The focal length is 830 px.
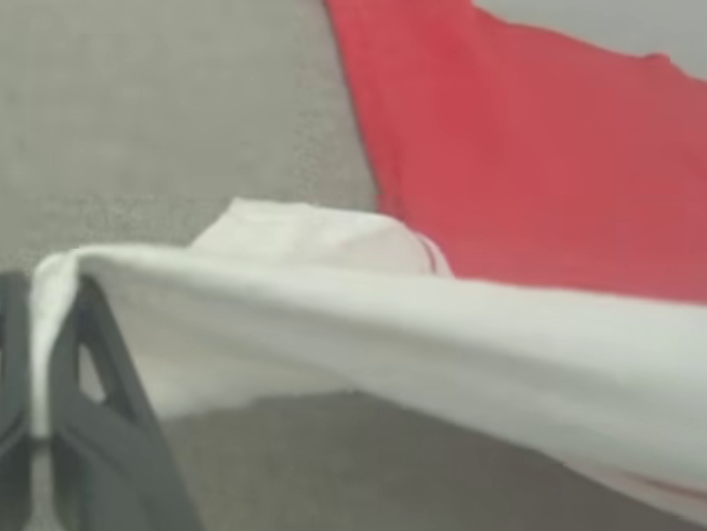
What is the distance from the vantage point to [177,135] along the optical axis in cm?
26.7

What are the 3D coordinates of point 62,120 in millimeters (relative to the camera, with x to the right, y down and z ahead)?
(-90, -47, 250)

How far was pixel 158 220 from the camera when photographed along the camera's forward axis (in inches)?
9.25

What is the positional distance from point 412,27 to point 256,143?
0.155m

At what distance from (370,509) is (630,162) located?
0.734 ft

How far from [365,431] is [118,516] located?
0.491ft

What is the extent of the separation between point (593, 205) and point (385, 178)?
0.084 meters

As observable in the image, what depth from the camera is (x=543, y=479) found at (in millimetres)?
231

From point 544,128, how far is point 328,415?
0.654 ft

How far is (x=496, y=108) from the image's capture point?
36.6 cm

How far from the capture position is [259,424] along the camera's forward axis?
20.2 centimetres

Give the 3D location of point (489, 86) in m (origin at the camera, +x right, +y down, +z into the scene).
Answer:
(0.054, -0.076, 0.378)

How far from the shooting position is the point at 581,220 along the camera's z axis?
326 mm

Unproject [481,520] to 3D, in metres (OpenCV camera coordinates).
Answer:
(0.028, 0.060, 0.214)

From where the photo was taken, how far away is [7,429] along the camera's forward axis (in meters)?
0.073

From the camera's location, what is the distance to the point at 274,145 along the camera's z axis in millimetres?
286

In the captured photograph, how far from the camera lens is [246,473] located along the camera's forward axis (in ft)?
0.630

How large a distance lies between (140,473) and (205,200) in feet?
0.600
